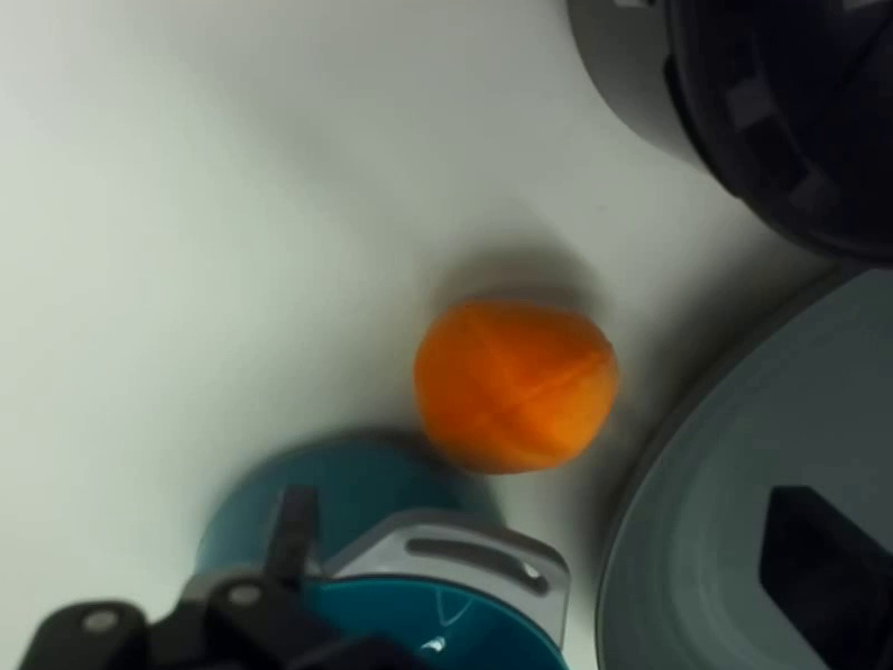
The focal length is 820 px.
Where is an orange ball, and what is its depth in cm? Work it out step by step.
Pixel: (517, 374)
Endpoints: (415, 386), (617, 386)
Size in pixels = 617 - 415 = 202 px
Actual size ≈ 5.8 cm
Distance from the camera = focal length * actual size / size in pixels = 820 * 5.8 / 202 = 23.5 cm
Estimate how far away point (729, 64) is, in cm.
14.5
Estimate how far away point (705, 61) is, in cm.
14.4
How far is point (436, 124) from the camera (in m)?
0.233
